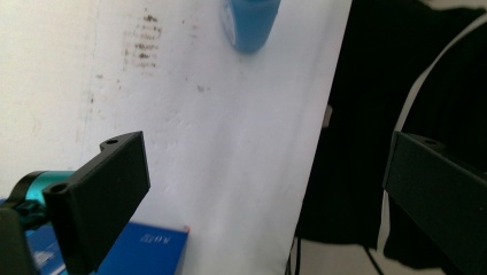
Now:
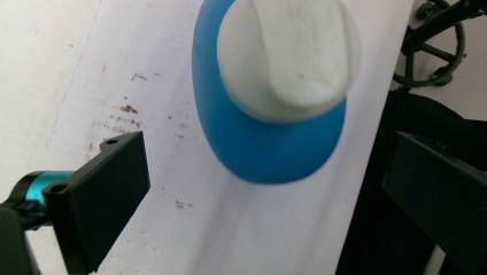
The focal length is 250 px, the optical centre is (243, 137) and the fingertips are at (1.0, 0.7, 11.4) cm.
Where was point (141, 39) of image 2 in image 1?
out of view
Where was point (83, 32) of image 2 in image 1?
out of view
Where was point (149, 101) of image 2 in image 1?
[165, 9]
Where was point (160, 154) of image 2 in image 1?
[180, 52]
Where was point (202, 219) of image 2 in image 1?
[219, 98]
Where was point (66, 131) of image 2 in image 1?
[105, 42]
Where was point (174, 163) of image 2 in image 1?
[191, 58]
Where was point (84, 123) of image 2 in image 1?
[117, 33]
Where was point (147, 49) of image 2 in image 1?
out of view
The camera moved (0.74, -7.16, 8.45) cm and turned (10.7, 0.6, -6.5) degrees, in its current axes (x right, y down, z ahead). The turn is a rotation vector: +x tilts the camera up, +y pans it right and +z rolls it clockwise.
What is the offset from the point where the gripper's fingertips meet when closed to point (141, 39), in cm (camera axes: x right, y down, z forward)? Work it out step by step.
In image 1: out of view, so can't triangulate
Depth by eye ≈ 24.4 cm
Right of the camera = (x - centre x) × depth / focal length = (141 - 243) × 24.4 / 250 = -10.0 cm
Down from the camera = (y - centre y) × depth / focal length = (39 - 137) × 24.4 / 250 = -9.6 cm
Offset = (right, down, depth) - fingertips = (-10.0, -9.6, 24.4) - (1.0, 0.7, 11.4) = (-11.0, -10.3, 13.0) cm
Is that point where the fingertips would close? no
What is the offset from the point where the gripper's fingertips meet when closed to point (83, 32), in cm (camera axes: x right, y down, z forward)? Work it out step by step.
In image 1: out of view, so can't triangulate
Depth by eye ≈ 24.2 cm
Right of the camera ≈ -15.7 cm
Down from the camera ≈ -10.3 cm
Offset = (right, down, depth) - fingertips = (-15.7, -10.3, 24.2) - (1.0, 0.7, 11.4) = (-16.7, -11.0, 12.8) cm
Is that point where the fingertips would close? no
